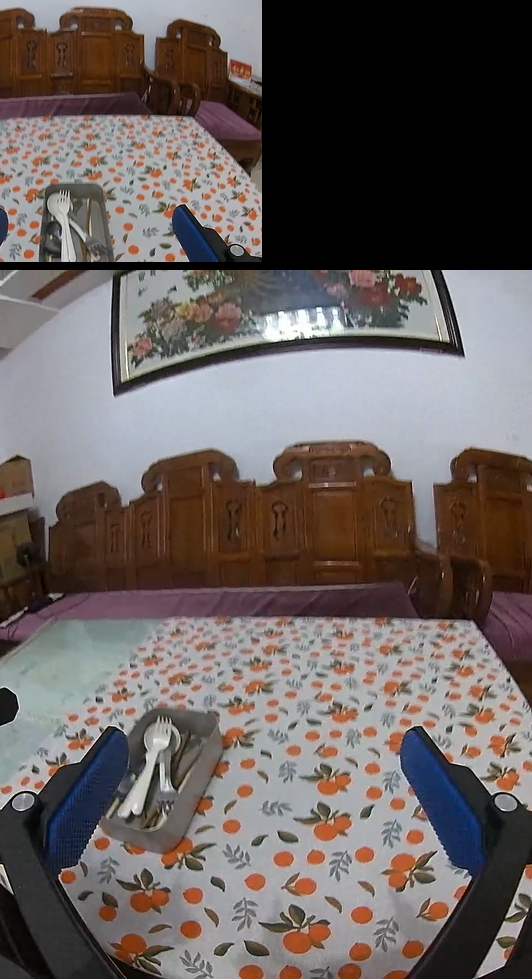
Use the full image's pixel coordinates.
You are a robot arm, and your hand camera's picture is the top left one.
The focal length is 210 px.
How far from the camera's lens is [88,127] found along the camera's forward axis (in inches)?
30.04

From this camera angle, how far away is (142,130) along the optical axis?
79.1 centimetres

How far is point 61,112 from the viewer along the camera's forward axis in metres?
1.128

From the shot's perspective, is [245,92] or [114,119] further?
[245,92]

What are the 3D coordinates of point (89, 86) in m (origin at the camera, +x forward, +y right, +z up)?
(1.415, -0.285, 0.318)

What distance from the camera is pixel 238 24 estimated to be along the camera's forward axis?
1.561 m

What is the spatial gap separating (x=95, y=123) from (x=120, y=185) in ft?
1.160

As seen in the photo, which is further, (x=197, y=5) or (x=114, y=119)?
(x=197, y=5)

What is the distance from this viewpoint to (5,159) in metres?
0.523

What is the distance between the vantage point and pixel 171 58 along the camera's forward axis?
1.534m

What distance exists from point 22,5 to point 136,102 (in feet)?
3.594

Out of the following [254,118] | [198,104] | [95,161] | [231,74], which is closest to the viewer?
[95,161]

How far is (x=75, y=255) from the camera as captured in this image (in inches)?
11.93

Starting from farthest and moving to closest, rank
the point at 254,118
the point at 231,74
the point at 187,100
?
the point at 231,74, the point at 254,118, the point at 187,100

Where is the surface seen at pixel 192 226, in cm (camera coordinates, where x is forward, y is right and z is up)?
(9.3, 3.3, -4.7)

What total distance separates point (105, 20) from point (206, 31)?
85.0 cm

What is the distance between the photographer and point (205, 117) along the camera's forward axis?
4.104 feet

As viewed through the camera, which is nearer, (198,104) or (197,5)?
(198,104)

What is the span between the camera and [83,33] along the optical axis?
1316 mm

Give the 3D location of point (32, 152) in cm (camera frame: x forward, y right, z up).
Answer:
(57.2, -29.9, -6.5)

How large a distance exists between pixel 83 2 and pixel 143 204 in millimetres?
1400

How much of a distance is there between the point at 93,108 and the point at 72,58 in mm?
436

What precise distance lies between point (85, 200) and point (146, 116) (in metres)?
0.555
